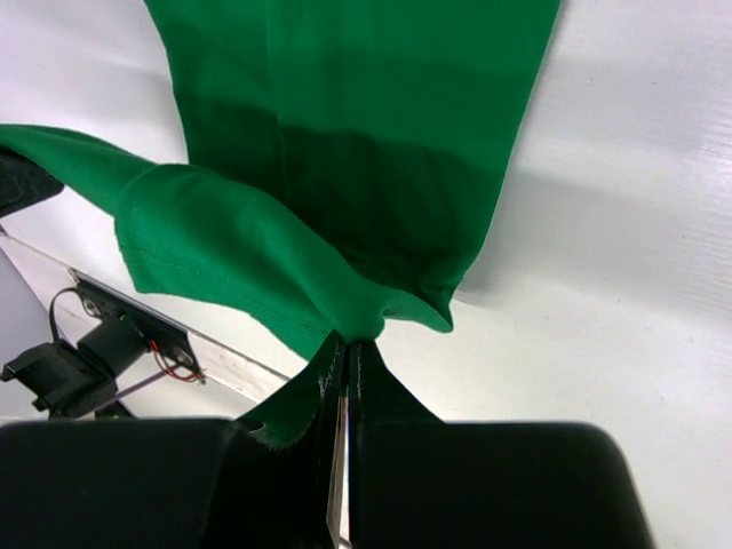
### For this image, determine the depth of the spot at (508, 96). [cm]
Close to 17.4 centimeters.

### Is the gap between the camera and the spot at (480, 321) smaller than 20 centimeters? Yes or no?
no

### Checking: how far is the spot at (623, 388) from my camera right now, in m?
0.244 meters, roughly.

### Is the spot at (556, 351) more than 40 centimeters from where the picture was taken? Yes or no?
no

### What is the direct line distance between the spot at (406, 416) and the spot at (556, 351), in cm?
Close to 20.1 centimeters.

